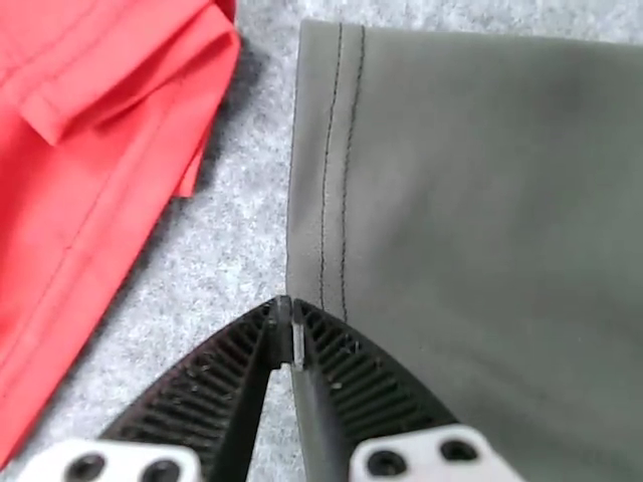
Quick one: depth of the red shirt at column 90, row 151, in centimeters? Leave out the unit.
12.9
Estimate the real-world distance between the spot at pixel column 291, row 145 and the red shirt at column 90, row 151. Answer in centimeters. Leave out the unit.
5.8
Depth of the olive shirt at column 483, row 201 from the viewer, in centimeters? Leave out the unit.
13.7
Estimate how far from the lens the spot at pixel column 291, row 145 is. Answer in centimeters. Leave out the unit.
14.3
Depth reading at the spot at pixel column 153, row 416, in centimeters? Leave out the unit.
8.4
